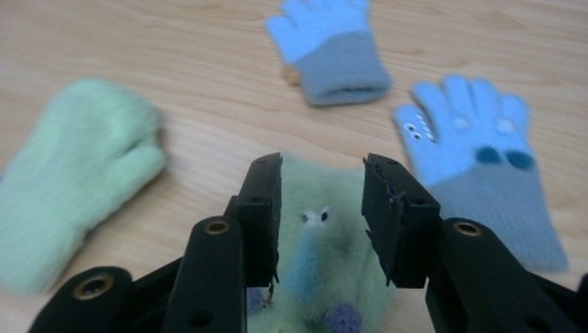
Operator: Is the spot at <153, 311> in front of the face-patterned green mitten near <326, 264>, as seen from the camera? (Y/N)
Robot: Y
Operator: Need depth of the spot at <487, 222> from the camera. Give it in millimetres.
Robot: 148
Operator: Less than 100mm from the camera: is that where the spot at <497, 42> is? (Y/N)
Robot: N
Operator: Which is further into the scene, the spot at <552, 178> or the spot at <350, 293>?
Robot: spot at <552, 178>
